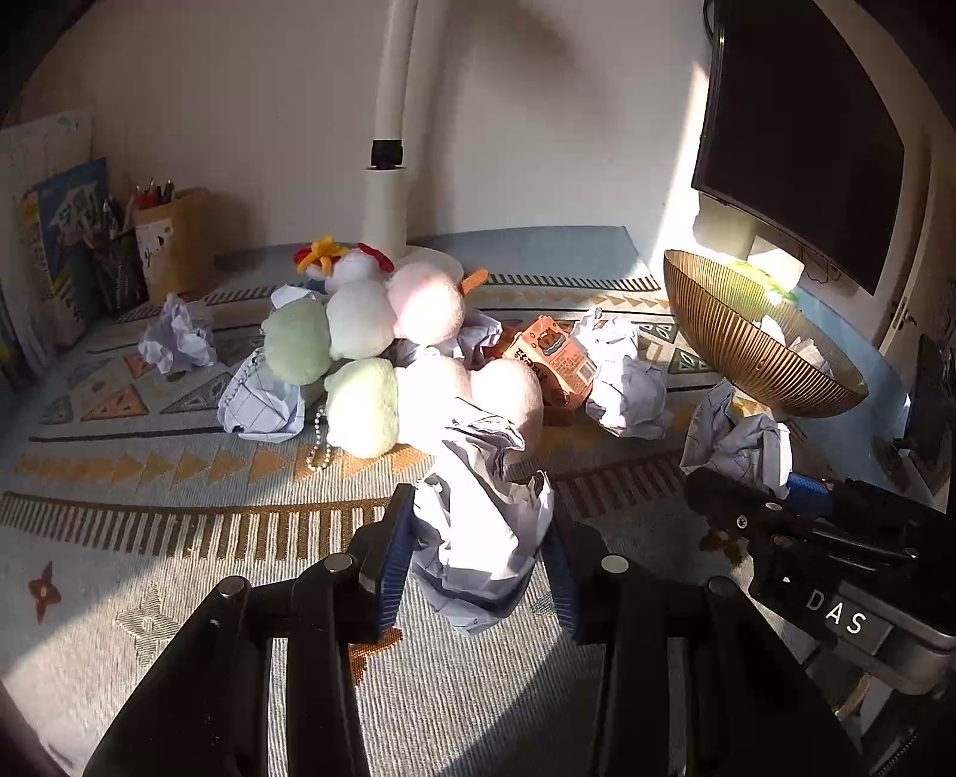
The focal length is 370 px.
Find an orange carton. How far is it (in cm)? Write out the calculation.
Position in the image: (555, 359)
Endpoints: (524, 330), (584, 401)
Size in the image = √((584 - 524)² + (401 - 330)²) = 93 px
Real size ≈ 5.7 cm
Distance = focal length × real size / size in the image = 370 × 5.7 / 93 = 22.7 cm
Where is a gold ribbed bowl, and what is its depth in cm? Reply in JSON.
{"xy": [735, 340], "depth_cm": 21.7}
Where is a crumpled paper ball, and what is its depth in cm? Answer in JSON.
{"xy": [480, 526], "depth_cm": 8.8}
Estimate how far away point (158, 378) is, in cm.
20.8
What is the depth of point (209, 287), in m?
0.321
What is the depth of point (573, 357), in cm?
23.0
